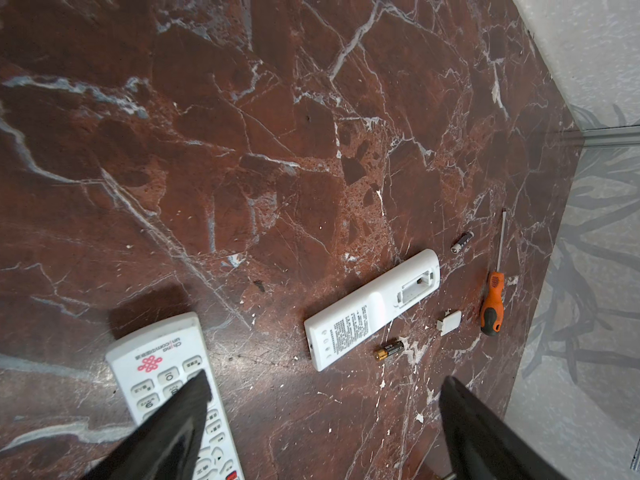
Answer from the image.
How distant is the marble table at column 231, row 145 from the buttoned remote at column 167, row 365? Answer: Roughly 5 inches
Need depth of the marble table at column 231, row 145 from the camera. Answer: Roughly 7 inches
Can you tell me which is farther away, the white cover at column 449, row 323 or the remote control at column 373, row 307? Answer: The white cover
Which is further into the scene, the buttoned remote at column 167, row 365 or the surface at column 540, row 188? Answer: The surface at column 540, row 188
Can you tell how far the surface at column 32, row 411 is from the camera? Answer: Roughly 6 inches
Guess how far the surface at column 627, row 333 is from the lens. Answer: Roughly 22 inches
